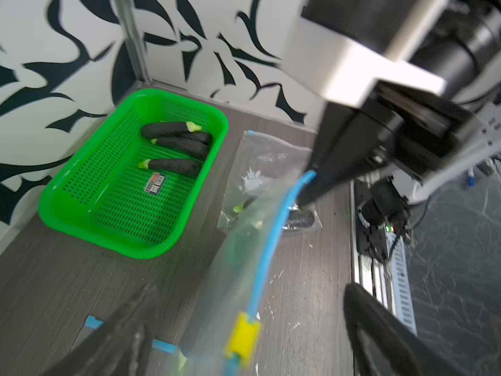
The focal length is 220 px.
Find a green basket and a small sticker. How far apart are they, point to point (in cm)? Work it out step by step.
Green basket: pixel (97, 204), depth ≈ 48.2 cm
Small sticker: pixel (155, 183), depth ≈ 52.8 cm
Offset across the image ≈ 11.9 cm
Depth offset = 52.8 - 48.2 = 4.6 cm
Straight-line distance = sqrt(offset across the image^2 + depth offset^2) = sqrt(11.9^2 + 4.6^2) = 12.8 cm
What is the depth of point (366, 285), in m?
0.483
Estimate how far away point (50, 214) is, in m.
0.379
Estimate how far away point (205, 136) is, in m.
0.582
